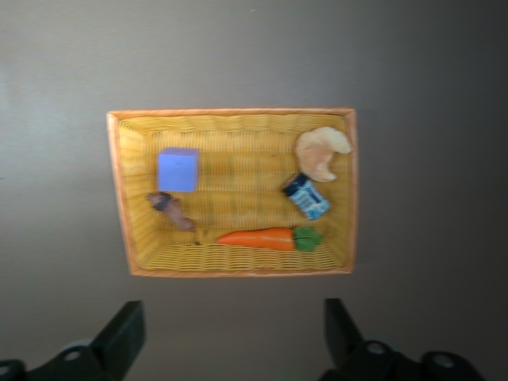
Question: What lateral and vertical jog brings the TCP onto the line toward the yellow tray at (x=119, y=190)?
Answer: left 208 mm, up 22 mm

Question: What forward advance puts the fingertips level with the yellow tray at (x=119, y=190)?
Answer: 345 mm

